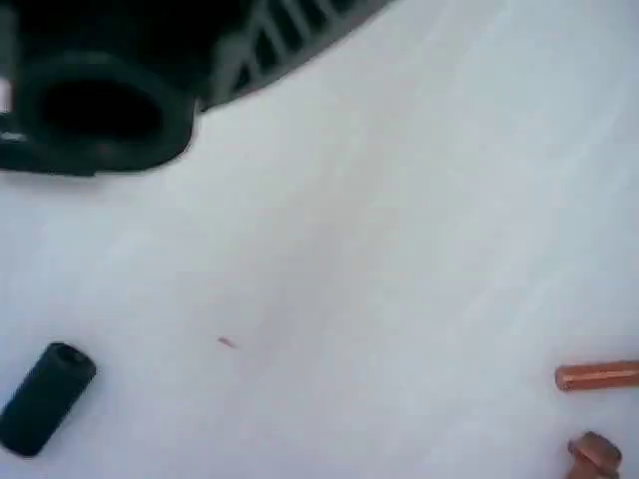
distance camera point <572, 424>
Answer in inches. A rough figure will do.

About 11 in.

